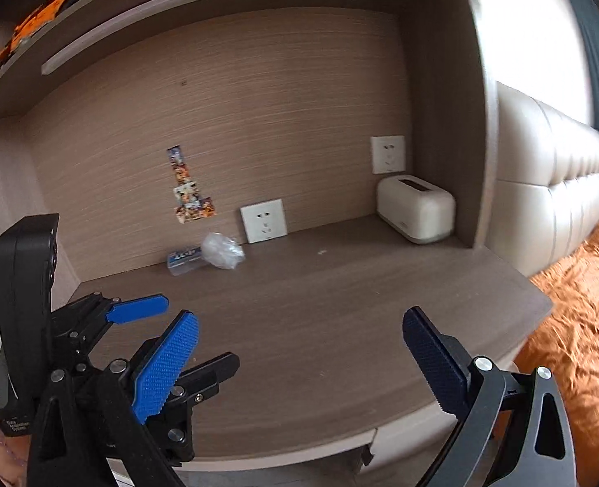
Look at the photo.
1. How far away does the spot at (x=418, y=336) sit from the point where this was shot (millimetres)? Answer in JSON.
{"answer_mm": 92}
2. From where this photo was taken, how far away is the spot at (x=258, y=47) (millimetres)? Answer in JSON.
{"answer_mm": 368}
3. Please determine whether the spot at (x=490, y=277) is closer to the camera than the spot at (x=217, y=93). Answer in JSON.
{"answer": true}
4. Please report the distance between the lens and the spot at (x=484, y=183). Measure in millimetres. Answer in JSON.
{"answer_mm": 340}
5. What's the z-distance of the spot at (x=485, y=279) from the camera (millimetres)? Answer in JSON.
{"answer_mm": 327}
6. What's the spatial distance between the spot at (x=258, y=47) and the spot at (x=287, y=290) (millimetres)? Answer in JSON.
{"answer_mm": 448}
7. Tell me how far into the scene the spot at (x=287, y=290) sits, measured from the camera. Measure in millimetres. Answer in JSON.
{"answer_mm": 392}
